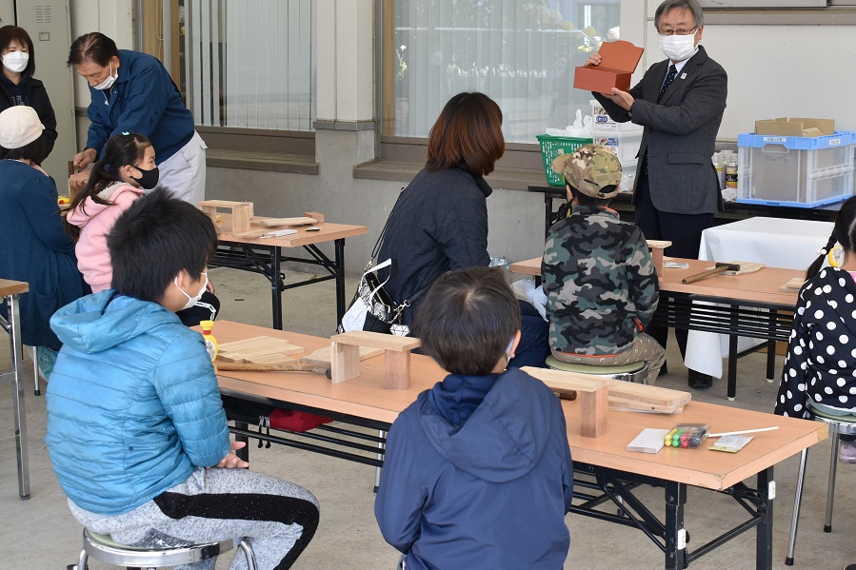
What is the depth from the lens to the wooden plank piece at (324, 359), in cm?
298.4
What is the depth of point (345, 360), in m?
2.844
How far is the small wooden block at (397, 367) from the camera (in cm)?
276.8
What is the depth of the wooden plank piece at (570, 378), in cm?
245.3
